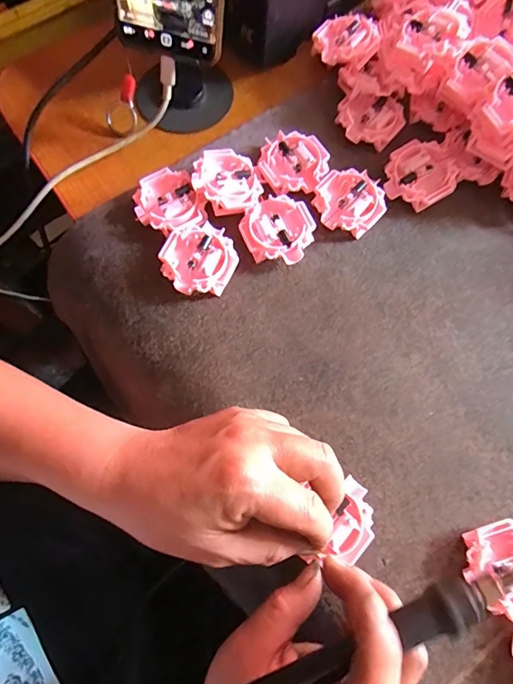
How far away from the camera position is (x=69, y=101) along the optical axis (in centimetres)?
37.7

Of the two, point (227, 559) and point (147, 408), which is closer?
point (227, 559)

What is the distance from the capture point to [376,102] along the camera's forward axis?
0.35 m

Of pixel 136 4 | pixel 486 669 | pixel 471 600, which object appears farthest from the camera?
pixel 136 4

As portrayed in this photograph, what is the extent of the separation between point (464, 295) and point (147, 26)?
0.979 feet

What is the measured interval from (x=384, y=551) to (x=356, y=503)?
37 millimetres

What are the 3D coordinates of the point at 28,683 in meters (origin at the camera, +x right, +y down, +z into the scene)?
(-0.140, 0.210, 0.245)

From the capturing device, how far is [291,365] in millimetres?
290

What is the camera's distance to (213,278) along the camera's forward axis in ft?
0.97

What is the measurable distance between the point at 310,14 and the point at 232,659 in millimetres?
466

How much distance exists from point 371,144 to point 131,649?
19.07 inches

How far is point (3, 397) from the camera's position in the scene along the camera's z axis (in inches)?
10.24

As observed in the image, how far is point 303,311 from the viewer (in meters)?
0.30

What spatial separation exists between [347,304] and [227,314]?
0.09m

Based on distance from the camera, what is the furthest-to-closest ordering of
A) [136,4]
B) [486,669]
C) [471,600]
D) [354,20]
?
[354,20] > [136,4] > [486,669] > [471,600]

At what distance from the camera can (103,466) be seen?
0.22 m

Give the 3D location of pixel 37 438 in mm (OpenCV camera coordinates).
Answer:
(-127, 56, 239)

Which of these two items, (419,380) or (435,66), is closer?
(419,380)

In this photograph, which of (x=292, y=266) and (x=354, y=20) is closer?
(x=292, y=266)

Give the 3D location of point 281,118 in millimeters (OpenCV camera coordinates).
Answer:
(21, -190, 363)

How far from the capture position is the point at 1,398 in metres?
0.26

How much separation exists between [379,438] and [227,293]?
0.15 meters

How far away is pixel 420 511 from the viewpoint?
26.1cm
